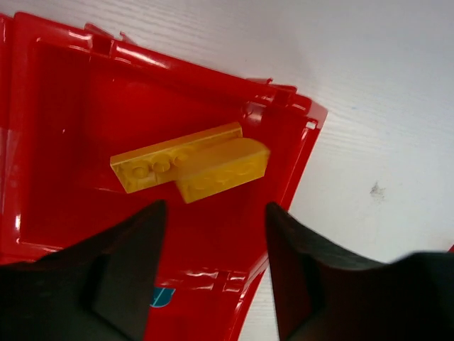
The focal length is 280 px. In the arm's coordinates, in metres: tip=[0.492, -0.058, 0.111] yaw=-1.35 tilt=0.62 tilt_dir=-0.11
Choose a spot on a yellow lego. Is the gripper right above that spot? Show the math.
Yellow lego: pixel (221, 167)
Where the gripper would land: (205, 188)
Gap right in the image ≈ 0.011 m
Gap up in the image ≈ 0.014 m
Image right, in the arm's axes = (cos(yaw), sin(yaw)) = (cos(-1.35), sin(-1.35)) = (0.219, -0.976)
Image up, in the arm's axes = (-sin(yaw), cos(yaw)) = (0.976, 0.219)
Move = gap right · image right + gap up · image up = 0.011 · (0.219, -0.976) + 0.014 · (0.976, 0.219) = (0.016, -0.008) m
Goal = tip + move = (0.492, -0.058) + (0.016, -0.008) = (0.508, -0.066) m
Distance to move = √(0.016² + (-0.008)²) = 0.018 m
Lined up (within 0.02 m)? 0.018 < 0.02, so yes
